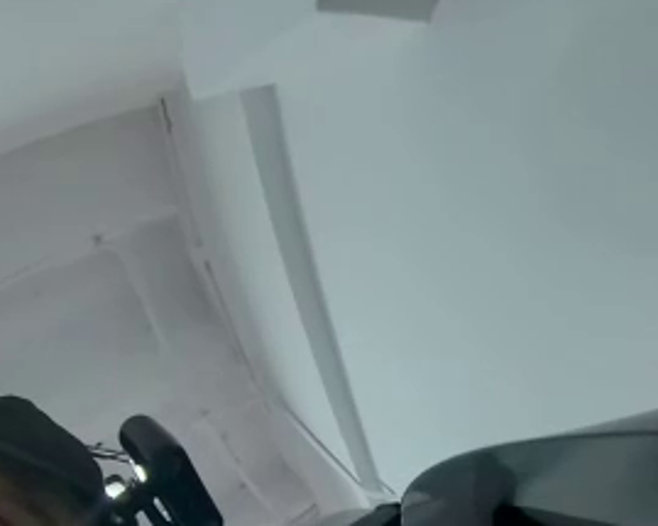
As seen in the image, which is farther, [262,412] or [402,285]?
[262,412]

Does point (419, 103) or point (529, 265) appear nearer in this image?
point (529, 265)

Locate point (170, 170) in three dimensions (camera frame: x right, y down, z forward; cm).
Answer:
(-64.6, -37.6, 153.6)

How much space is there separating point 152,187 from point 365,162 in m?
1.24

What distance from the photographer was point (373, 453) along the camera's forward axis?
1017 mm

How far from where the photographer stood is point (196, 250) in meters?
1.64

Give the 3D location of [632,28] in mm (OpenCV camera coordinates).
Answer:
(202, -185, 192)

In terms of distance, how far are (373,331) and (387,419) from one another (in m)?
0.26

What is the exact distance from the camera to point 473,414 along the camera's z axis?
510mm

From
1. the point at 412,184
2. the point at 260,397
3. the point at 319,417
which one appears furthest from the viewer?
the point at 260,397

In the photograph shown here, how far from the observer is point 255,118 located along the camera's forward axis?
2.476 ft

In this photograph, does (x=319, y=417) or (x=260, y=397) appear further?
(x=260, y=397)

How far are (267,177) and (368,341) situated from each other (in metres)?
0.40

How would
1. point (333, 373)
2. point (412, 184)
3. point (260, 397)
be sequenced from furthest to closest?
1. point (260, 397)
2. point (333, 373)
3. point (412, 184)

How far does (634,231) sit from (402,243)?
33.0 centimetres

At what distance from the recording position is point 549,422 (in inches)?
14.63

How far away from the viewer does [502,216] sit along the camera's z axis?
1.174ft

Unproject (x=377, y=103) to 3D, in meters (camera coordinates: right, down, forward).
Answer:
(0.057, -0.212, 0.485)

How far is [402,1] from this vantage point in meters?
0.32

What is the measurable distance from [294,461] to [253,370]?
0.72 meters

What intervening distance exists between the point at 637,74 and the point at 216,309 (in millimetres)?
1784

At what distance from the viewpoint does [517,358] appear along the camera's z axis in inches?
15.49

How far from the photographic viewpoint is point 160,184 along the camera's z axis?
1.53 m
